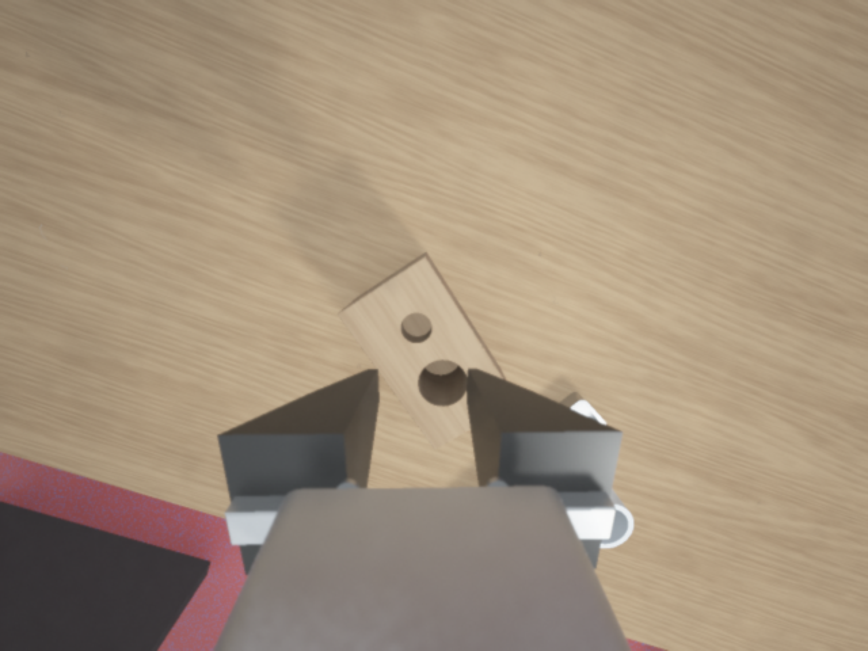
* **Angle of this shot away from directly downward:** 14 deg
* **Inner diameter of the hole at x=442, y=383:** 0.03 meters
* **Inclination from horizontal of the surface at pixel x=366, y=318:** 0 deg
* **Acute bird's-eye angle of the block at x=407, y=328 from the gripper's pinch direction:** 57 deg
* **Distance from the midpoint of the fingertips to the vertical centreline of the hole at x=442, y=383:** 0.02 meters
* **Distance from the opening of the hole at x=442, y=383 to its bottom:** 0.05 meters
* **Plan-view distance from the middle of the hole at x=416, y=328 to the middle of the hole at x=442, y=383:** 0.03 meters
